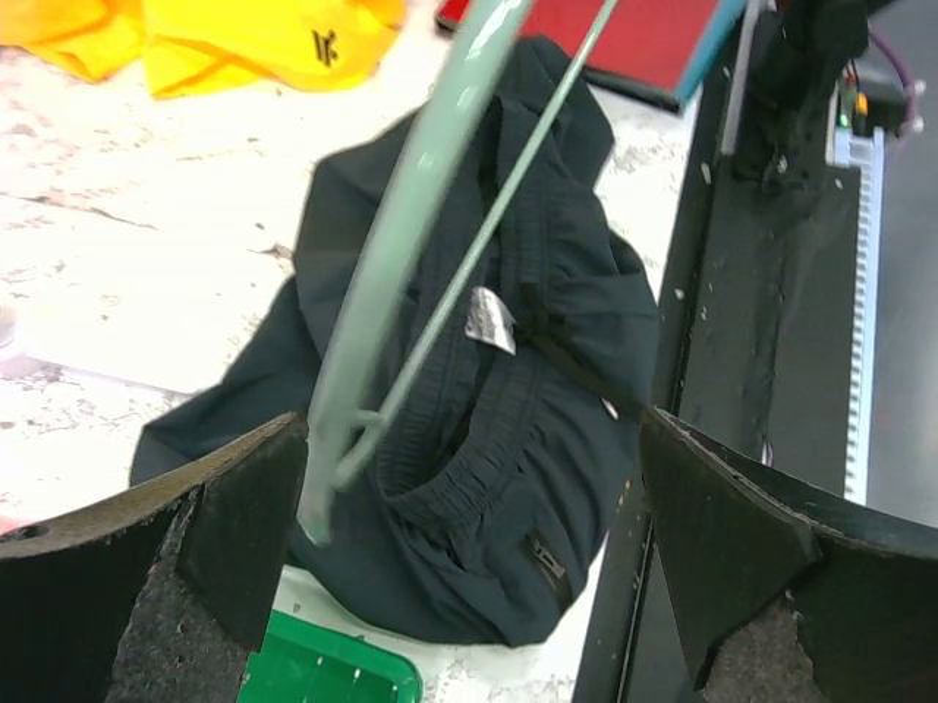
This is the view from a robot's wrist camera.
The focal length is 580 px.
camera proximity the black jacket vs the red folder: the black jacket
